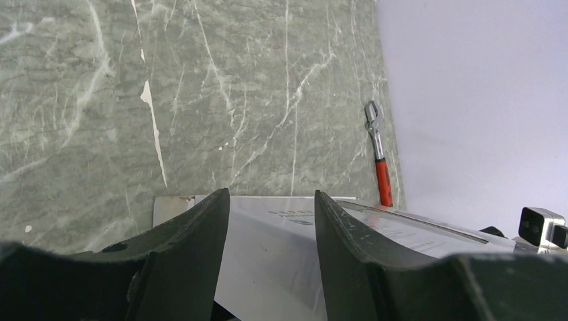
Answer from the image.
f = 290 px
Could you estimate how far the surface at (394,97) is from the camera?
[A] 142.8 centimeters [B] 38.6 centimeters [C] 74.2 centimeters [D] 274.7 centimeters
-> [C]
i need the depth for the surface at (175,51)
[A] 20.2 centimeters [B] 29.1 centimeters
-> [B]
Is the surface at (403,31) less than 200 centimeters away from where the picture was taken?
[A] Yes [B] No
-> [A]
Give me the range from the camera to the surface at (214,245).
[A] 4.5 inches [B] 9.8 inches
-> [A]
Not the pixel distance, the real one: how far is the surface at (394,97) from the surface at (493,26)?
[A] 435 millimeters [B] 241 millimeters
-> [B]
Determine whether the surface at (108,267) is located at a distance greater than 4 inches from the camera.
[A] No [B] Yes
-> [A]
